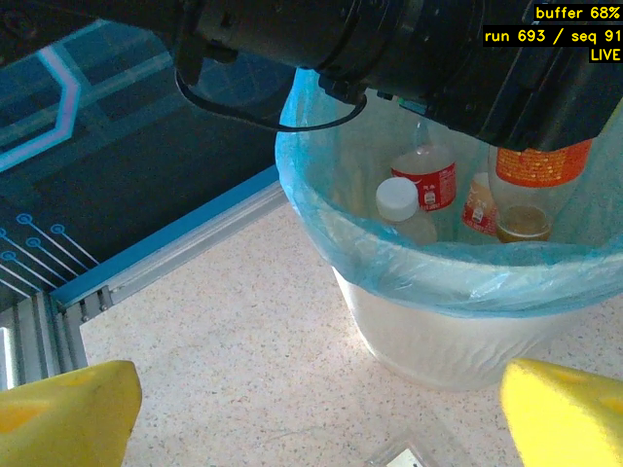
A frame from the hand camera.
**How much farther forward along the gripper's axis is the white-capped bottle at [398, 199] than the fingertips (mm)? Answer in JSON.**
{"value_mm": 205}

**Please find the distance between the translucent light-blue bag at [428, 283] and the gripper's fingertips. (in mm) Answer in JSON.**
{"value_mm": 108}

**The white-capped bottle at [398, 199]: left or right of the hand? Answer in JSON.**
{"value": "right"}

